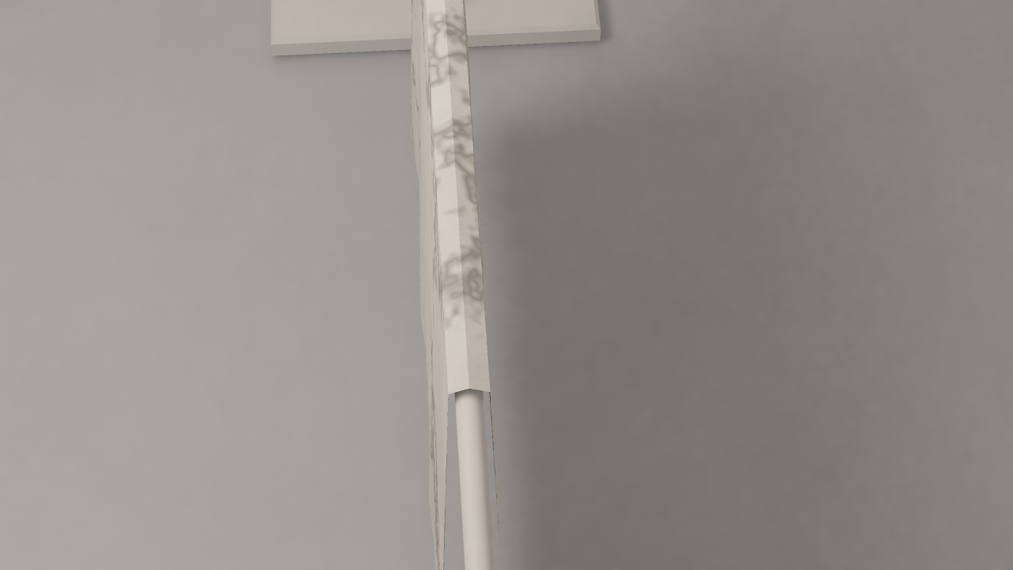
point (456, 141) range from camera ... 73.1 cm
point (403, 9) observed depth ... 109.7 cm
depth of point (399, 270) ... 101.7 cm
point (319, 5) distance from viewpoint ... 109.9 cm
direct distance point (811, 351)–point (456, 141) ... 30.9 cm
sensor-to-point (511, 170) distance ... 105.2 cm
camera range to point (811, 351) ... 99.0 cm
